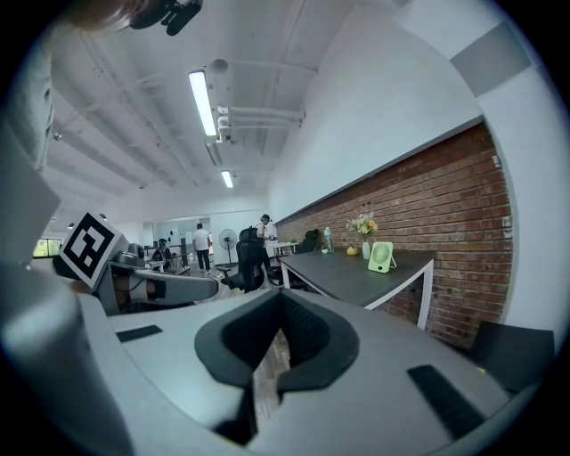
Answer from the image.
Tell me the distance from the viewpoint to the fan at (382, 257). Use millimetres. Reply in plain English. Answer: The depth of the fan at (382, 257) is 608mm.
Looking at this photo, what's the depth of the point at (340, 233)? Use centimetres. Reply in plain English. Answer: Relative to the camera, the point at (340, 233) sits at a depth of 163.0cm.
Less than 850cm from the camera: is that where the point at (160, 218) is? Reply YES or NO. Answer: YES.
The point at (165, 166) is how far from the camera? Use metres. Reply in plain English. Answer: The distance between the lens and the point at (165, 166) is 3.234m.
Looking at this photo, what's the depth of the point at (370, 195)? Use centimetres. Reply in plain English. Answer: From where the picture was taken, the point at (370, 195) is about 113.5cm away.
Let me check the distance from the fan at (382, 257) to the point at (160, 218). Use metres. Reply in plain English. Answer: The distance from the fan at (382, 257) to the point at (160, 218) is 6.888m.
